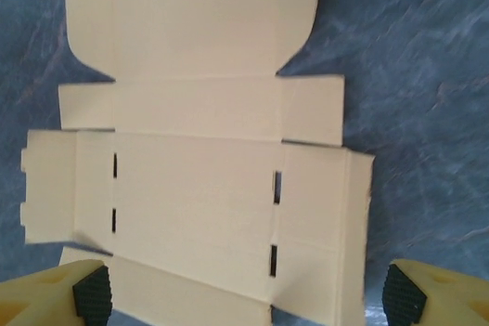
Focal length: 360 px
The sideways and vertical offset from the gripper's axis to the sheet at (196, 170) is 3 cm to the left and 6 cm down.
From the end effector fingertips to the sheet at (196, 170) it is 16 cm.
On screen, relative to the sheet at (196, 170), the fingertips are lower.
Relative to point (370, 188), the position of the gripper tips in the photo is lower.
